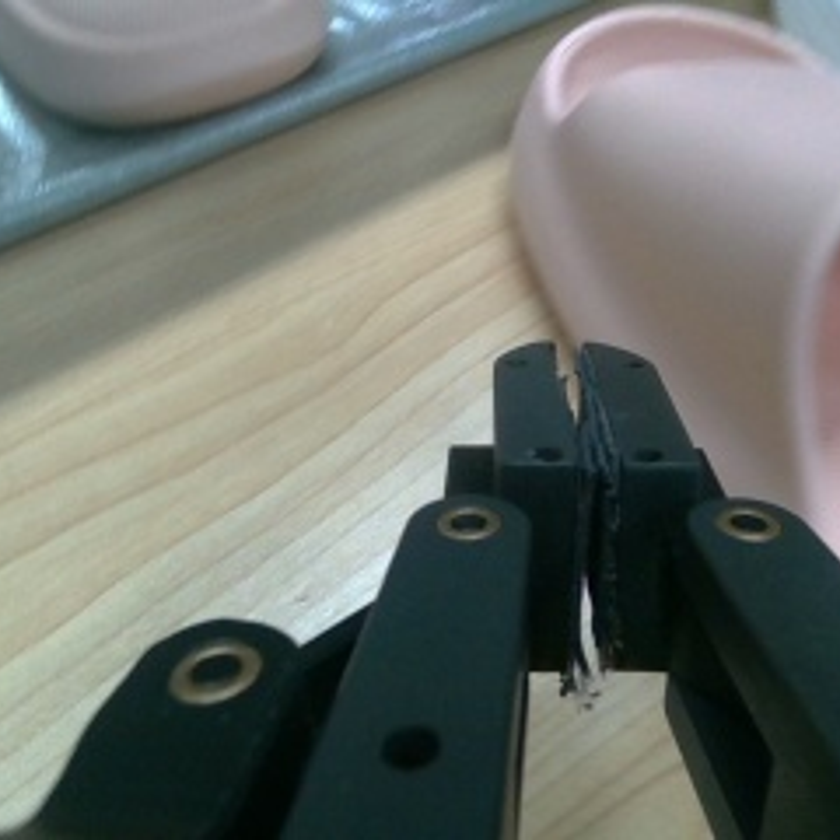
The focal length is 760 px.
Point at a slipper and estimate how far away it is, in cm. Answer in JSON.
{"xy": [127, 61], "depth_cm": 19.0}
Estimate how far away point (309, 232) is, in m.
0.204
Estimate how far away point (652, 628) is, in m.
0.082
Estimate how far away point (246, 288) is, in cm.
19.2
